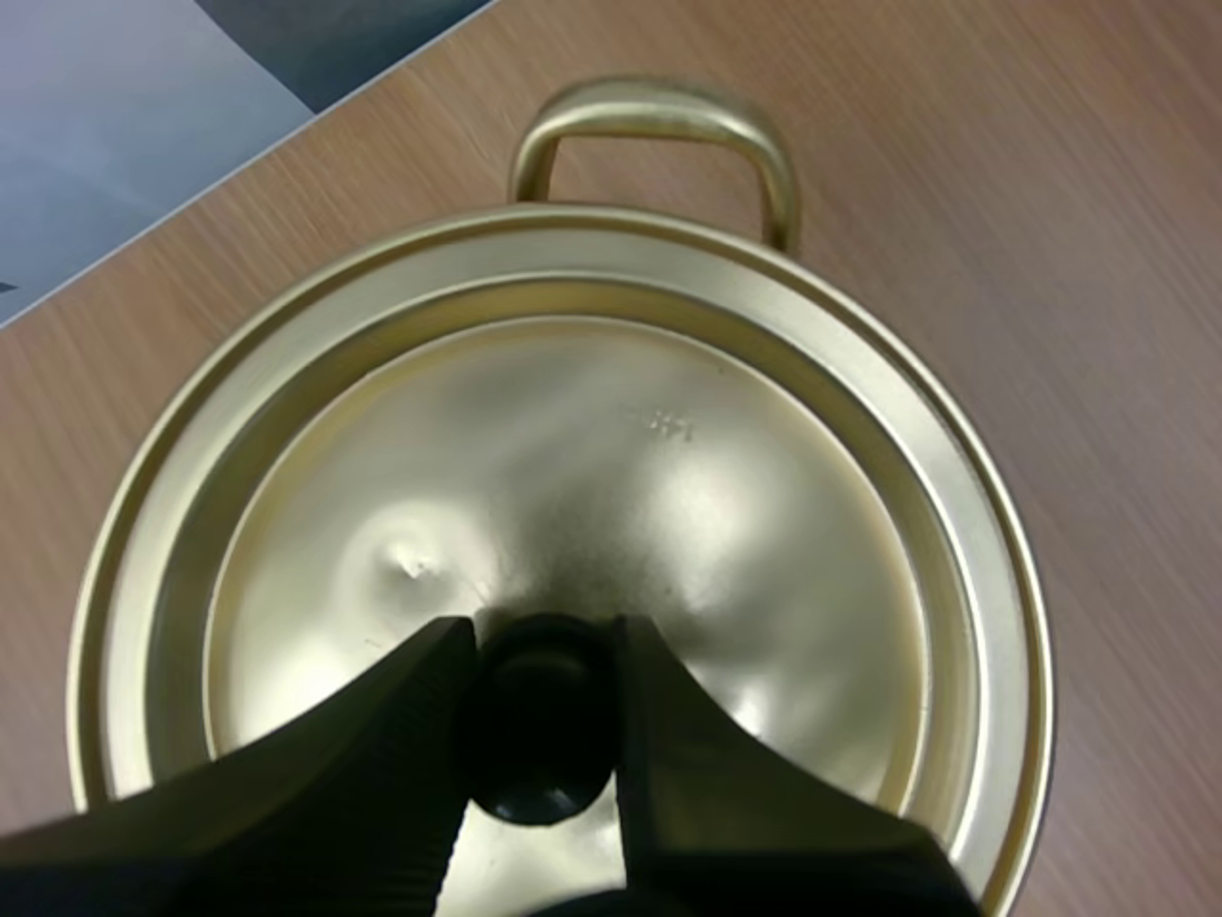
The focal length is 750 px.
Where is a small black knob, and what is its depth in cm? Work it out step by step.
Location: (539, 736)
Edge pixels: (537, 618), (537, 826)
Size in the image = 826 - 618 = 208 px
Actual size ≈ 3.3 cm
Distance = focal length * actual size / size in the image = 750 * 3.3 / 208 = 11.9 cm
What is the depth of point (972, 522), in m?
0.130
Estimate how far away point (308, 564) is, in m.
0.143
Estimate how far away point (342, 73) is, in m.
0.229
